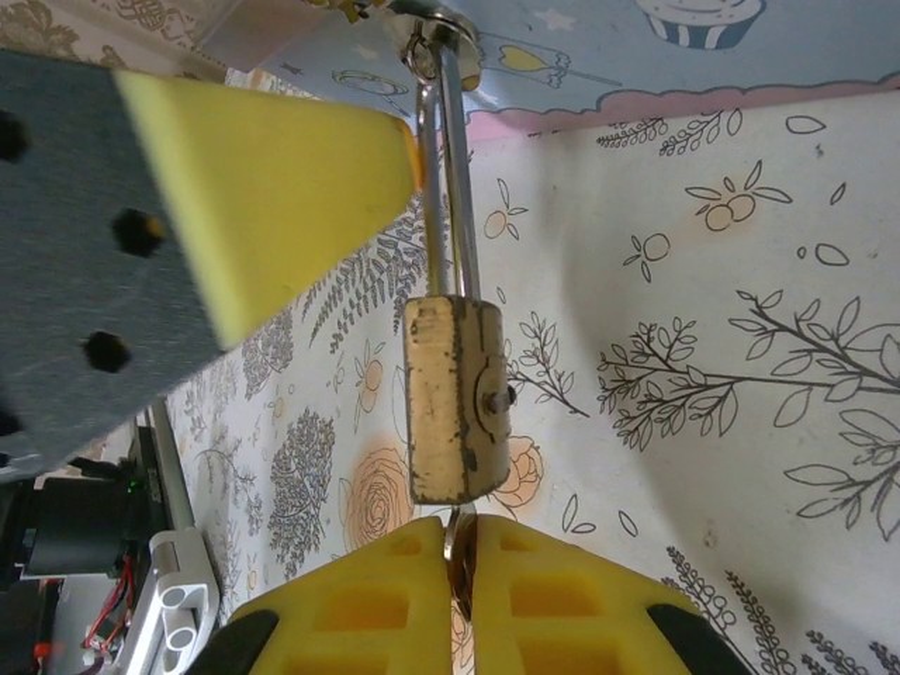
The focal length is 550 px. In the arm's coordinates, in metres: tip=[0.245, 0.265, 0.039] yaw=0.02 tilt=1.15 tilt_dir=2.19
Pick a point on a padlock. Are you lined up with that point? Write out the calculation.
Padlock: pixel (450, 401)
Where the gripper would land if lowered vertically: (566, 548)
Gap right in the picture ~ 0.024 m (as if seen from straight overhead; perspective puts the point's pixel left of the landing spot)
Gap up in the picture ~ 0.016 m
Picture right, in the arm's axes = (cos(yaw), sin(yaw)) = (cos(0.02), sin(0.02)) = (1.000, 0.020)
Picture up, in the arm's axes = (-sin(yaw), cos(yaw)) = (-0.020, 1.000)
Move = gap right * picture right + gap up * picture up = 0.024 * (1.000, 0.020) + 0.016 * (-0.020, 1.000) = (0.024, 0.016) m
New position = tip + move = (0.245, 0.265) + (0.024, 0.016) = (0.269, 0.281) m
Distance to move = sqrt(0.024**2 + 0.016**2) = 0.029 m
Lined up (within 0.02 m)? 0.029 >= 0.02, so no
